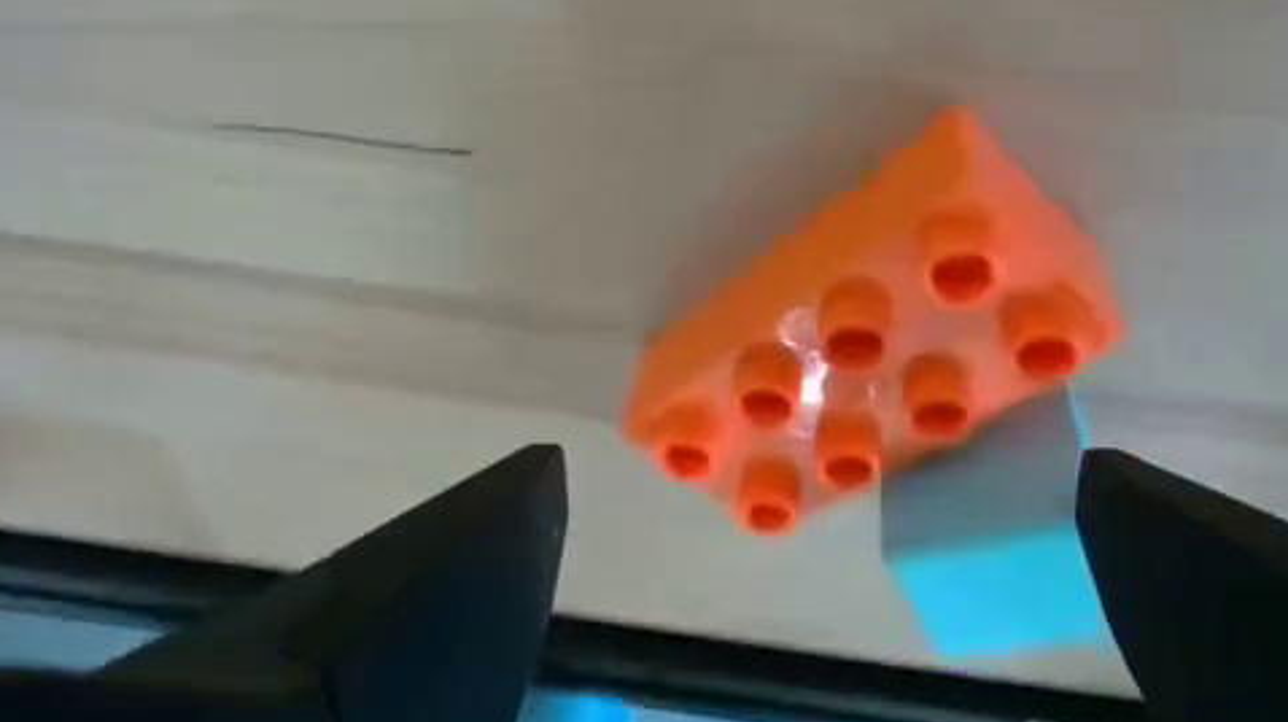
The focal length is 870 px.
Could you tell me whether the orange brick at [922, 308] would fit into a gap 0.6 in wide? no
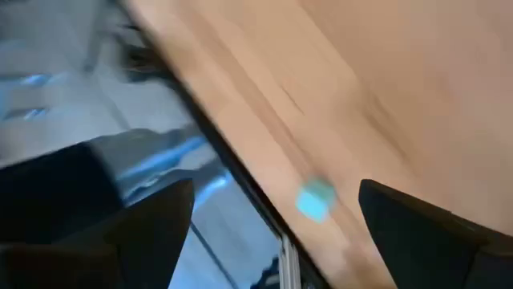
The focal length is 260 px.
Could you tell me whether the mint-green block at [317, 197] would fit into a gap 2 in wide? yes
